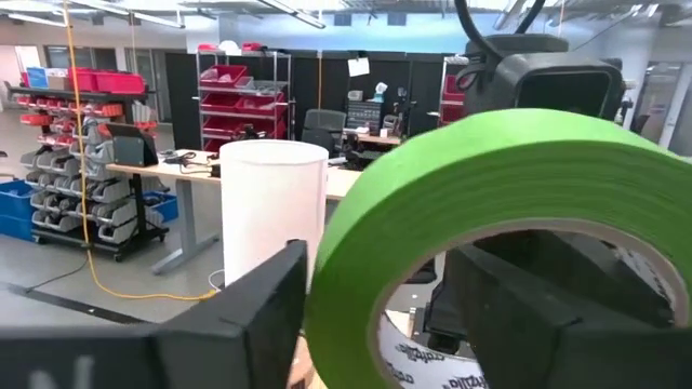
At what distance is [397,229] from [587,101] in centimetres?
14.7

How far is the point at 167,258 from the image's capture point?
265.9cm

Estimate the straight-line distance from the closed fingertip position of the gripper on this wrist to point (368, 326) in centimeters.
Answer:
2.3

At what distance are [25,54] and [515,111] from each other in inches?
248.77

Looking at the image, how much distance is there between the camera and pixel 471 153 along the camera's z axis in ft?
0.243

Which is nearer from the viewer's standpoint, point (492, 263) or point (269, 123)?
point (492, 263)

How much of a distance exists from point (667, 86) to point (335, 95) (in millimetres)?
3784

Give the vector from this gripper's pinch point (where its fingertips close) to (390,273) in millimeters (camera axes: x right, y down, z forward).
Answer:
(0, 0, -23)

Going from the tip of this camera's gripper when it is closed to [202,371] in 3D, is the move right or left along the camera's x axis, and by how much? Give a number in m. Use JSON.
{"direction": "left", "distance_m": 0.029}

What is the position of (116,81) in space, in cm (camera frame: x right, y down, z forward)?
(-167.7, -84.1, 249.8)

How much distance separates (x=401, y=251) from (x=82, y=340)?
0.064 metres

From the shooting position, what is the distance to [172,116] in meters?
5.129

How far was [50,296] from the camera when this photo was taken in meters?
2.174

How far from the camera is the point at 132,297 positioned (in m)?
2.234

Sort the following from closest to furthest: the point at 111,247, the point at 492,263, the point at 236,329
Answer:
the point at 236,329
the point at 492,263
the point at 111,247

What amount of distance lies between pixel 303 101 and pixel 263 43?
1014 millimetres

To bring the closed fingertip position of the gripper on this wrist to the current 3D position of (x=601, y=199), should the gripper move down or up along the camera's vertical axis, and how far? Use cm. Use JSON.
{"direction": "up", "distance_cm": 1.9}

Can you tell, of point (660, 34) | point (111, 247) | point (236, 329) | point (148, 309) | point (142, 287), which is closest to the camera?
point (236, 329)

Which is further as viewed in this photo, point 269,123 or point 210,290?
point 269,123

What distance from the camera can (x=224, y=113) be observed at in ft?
16.251

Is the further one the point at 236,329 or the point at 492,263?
the point at 492,263

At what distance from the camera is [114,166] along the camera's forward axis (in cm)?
243.4

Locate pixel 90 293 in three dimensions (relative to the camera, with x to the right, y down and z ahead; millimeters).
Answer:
(-1678, 619, 2248)

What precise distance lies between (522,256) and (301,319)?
0.104m

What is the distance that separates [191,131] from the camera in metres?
5.183

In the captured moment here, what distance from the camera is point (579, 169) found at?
7.3 centimetres

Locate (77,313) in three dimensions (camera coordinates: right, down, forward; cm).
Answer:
(-160.0, 68.3, 204.0)
